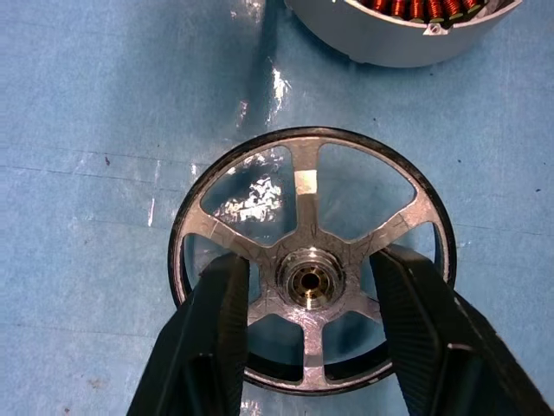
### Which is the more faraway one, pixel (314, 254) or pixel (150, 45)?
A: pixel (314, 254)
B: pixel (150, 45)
B: pixel (150, 45)

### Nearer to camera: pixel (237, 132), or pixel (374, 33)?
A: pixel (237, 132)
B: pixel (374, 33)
B: pixel (374, 33)

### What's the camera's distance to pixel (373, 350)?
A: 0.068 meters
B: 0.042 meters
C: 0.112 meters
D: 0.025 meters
C: 0.112 meters

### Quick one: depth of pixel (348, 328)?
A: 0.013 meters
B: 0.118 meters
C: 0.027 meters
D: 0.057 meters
B: 0.118 meters

